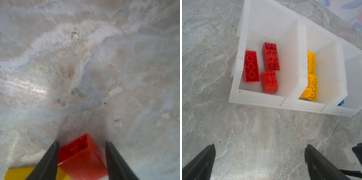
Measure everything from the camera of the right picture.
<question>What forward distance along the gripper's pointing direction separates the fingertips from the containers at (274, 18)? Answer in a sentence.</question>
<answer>Looking down the gripper's axis, the fingertips are behind the containers at (274, 18) by 191 millimeters.</answer>
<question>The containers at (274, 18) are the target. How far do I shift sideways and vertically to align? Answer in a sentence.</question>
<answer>Pointing the fingers straight at the containers at (274, 18) calls for a shift of 33 millimeters right and 122 millimeters up.</answer>
